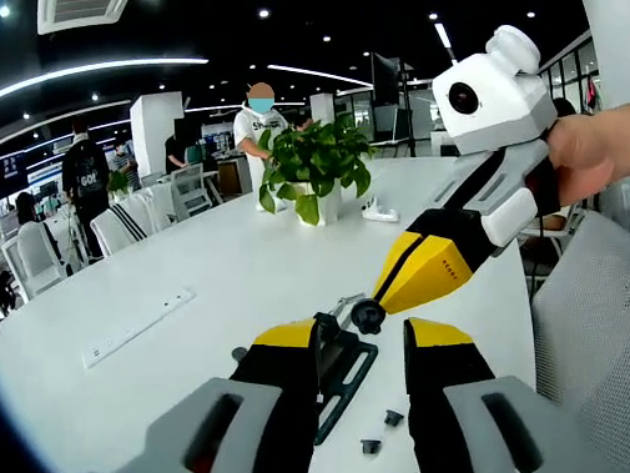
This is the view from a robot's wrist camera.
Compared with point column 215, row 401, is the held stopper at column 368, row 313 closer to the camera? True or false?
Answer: false
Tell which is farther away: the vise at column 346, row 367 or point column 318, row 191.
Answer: point column 318, row 191
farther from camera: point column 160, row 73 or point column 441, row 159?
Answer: point column 160, row 73
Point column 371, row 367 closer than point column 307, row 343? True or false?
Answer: false
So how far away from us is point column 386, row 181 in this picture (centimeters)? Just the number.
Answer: 110.4
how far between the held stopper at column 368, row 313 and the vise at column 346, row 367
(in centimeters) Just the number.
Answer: 19.5
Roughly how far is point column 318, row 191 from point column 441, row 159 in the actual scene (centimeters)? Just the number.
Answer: 114.1
